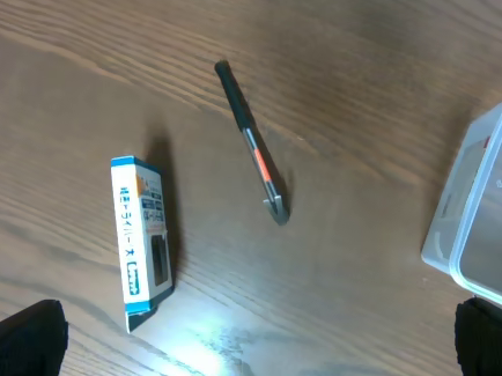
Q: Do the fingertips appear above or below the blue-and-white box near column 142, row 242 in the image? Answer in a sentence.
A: In the image, the fingertips are below the blue-and-white box near column 142, row 242.
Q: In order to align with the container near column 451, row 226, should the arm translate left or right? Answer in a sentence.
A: For alignment with the container near column 451, row 226, the direction of travel is right.
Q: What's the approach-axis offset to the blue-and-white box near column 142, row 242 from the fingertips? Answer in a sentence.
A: Counting only the direction the gripper points, the blue-and-white box near column 142, row 242 is ahead of the jaw tips by 193mm.
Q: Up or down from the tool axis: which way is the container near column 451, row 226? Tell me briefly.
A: It's down.
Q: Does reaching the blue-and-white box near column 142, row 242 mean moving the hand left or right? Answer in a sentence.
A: Compared with the jaws, the blue-and-white box near column 142, row 242 is off to the left.
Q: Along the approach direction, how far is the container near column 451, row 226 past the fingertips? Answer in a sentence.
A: In the gripper's forward direction, the gap from the tips to the container near column 451, row 226 measures 201mm.
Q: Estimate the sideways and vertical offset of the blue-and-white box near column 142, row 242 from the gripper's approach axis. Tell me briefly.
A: Move the gripper 108mm left and 112mm down.
